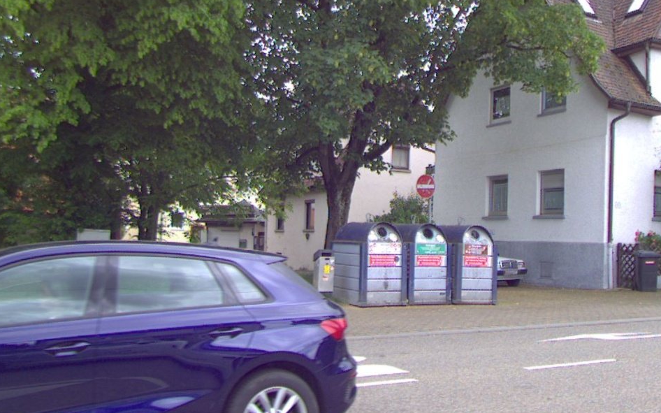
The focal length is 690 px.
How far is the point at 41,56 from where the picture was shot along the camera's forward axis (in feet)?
40.5

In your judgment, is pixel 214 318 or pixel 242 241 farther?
pixel 242 241

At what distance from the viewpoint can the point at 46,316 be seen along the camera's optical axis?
427 cm

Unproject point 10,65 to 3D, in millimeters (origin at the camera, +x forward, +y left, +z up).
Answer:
(12513, 5770, 2444)

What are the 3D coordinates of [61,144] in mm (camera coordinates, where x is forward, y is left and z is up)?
(14688, 5711, 1266)

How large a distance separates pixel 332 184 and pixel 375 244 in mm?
5982

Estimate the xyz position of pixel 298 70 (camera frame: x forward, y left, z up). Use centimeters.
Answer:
(1427, 67, 268)

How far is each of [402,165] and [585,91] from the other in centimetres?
1576

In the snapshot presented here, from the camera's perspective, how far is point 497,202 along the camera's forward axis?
2375 centimetres

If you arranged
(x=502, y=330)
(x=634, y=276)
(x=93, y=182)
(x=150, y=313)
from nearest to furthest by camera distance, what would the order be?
1. (x=150, y=313)
2. (x=502, y=330)
3. (x=93, y=182)
4. (x=634, y=276)

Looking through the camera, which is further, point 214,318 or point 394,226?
point 394,226

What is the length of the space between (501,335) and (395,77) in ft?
30.6

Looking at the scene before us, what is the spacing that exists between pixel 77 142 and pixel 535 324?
32.9ft

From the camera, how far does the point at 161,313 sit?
13.5 feet

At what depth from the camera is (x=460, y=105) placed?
25.6 meters

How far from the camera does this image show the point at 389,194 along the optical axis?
3505 centimetres

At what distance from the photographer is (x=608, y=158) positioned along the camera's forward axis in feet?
64.2

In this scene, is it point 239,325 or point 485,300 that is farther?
point 485,300

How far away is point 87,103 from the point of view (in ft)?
47.2

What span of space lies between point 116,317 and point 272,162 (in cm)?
1648

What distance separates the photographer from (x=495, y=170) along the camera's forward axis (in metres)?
23.7

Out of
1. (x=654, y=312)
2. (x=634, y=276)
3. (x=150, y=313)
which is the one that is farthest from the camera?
(x=634, y=276)

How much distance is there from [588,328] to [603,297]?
5253mm
